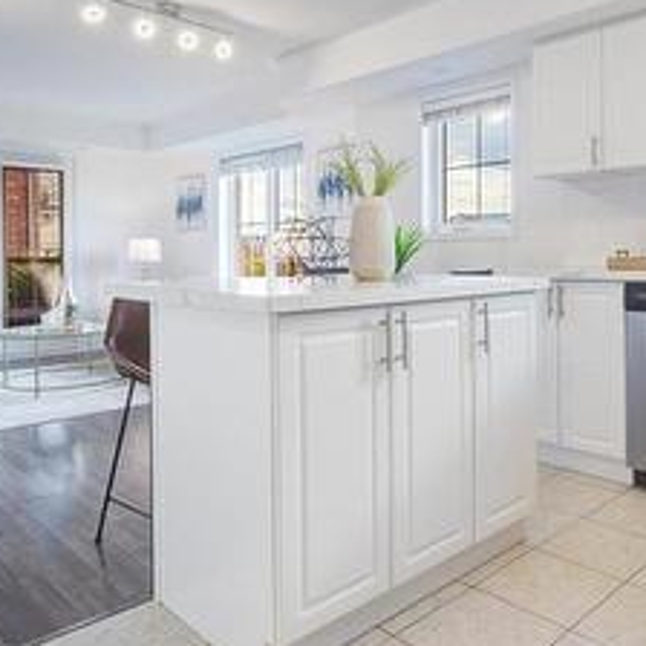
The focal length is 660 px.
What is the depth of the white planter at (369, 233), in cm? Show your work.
Endpoints: (372, 196), (374, 282)
True span ≈ 27.1 cm
Span in pixels = sqrt((374 - 372)^2 + (282 - 196)^2) = 86 px
Distance from the camera = focal length * true span / span in pixels = 660 * 27.1 / 86 = 208.0 cm
